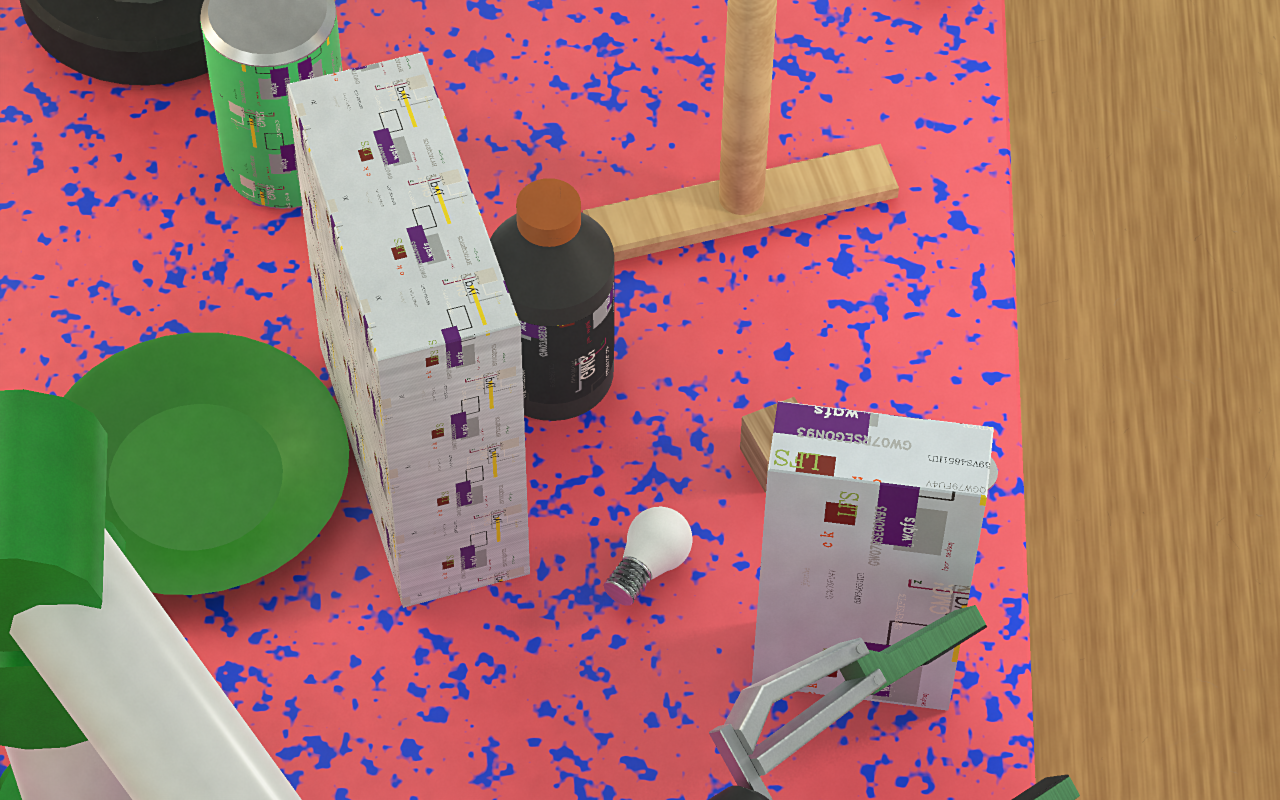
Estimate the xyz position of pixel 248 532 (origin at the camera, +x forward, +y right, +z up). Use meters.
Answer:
(1.570, -0.187, -0.063)

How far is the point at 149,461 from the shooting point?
1.592m

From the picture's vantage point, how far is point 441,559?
5.009 ft

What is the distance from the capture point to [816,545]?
55.88 inches

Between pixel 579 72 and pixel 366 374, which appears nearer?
pixel 366 374

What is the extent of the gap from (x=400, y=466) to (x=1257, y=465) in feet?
4.212

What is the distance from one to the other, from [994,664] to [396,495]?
295 mm

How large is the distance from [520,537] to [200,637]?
15.8 centimetres

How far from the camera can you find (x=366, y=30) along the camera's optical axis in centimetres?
175.0

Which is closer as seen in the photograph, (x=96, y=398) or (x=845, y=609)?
(x=845, y=609)

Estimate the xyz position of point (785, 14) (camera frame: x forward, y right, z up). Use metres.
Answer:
(1.759, 0.078, 0.207)

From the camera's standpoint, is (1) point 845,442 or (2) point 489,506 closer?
(1) point 845,442

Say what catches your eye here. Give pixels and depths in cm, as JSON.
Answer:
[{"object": "box", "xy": [414, 327], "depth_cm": 138.9}, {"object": "bulb", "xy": [649, 552], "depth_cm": 154.1}]

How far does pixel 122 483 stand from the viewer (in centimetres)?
158.5

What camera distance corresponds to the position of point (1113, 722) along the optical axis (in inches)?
96.89

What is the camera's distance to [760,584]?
1453 mm

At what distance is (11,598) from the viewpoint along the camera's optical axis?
1.228 metres

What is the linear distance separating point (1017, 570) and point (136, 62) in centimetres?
53.1
